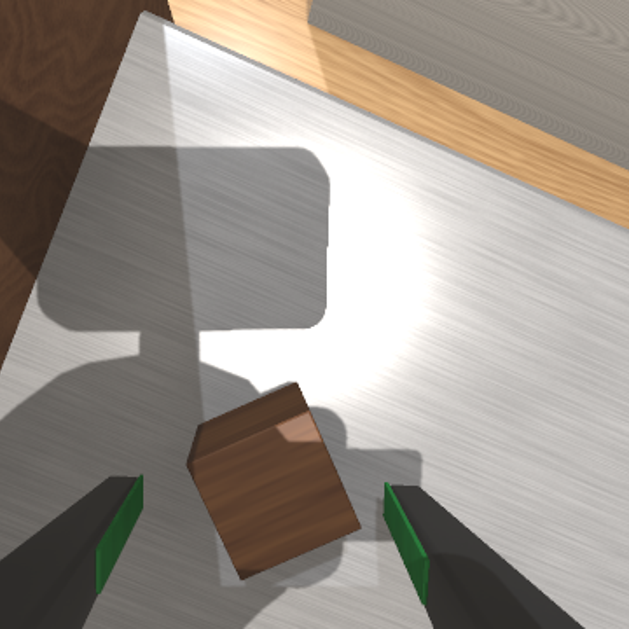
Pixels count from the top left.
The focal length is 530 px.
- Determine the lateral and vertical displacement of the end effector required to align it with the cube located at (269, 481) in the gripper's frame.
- Right 0.002 meters and up 0.012 meters
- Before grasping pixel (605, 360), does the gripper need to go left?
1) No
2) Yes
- 1
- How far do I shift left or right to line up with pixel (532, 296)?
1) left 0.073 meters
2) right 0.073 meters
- 2
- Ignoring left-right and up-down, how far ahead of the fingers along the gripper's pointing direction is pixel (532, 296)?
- 0.015 meters
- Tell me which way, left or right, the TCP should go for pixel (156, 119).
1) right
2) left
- 2
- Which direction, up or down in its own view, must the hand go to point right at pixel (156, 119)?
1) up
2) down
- 1
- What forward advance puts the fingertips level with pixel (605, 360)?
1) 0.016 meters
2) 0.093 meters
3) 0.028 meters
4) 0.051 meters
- 1
